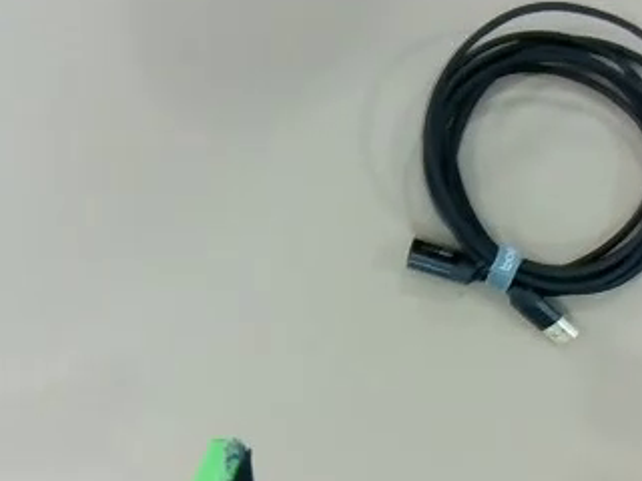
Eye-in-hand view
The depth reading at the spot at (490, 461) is 32.9 cm.
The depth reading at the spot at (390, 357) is 34.1 cm.
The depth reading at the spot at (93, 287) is 36.6 cm.
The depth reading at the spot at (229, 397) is 35.1 cm.
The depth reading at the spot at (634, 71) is 32.3 cm.
